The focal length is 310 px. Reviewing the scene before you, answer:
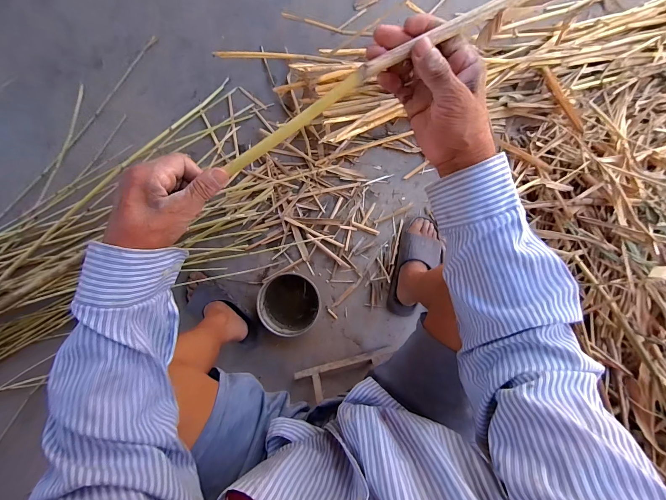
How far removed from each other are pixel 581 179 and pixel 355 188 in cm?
59.5

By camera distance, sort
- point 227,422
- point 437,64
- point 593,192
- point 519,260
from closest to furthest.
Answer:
point 437,64, point 519,260, point 227,422, point 593,192

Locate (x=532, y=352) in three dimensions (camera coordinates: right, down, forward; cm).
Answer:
(19.9, 10.2, 30.4)

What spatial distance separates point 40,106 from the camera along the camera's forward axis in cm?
89.8

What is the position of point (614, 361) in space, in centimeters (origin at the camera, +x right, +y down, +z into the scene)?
(66.2, 26.2, 71.8)

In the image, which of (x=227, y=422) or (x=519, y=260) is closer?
(x=519, y=260)

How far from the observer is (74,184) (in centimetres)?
81.9

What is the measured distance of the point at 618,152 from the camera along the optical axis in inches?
32.16

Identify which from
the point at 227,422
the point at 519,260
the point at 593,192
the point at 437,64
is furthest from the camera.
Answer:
the point at 593,192

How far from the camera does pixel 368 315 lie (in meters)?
0.85

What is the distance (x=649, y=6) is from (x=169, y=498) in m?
1.49

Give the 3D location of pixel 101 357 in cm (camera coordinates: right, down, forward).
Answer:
(-21.2, 9.8, 27.9)

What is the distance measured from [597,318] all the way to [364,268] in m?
0.59

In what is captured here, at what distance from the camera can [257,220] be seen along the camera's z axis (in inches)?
33.23

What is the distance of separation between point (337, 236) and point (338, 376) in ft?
1.26

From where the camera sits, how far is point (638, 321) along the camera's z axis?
712 mm

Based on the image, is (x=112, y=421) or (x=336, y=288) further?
(x=336, y=288)

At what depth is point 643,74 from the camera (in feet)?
2.93

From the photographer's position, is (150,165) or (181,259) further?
(181,259)

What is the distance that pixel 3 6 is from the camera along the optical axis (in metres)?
0.84

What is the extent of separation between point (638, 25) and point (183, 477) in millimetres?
1449

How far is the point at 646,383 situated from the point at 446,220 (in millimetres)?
811

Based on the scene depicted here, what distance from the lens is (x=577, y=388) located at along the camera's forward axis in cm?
27.1
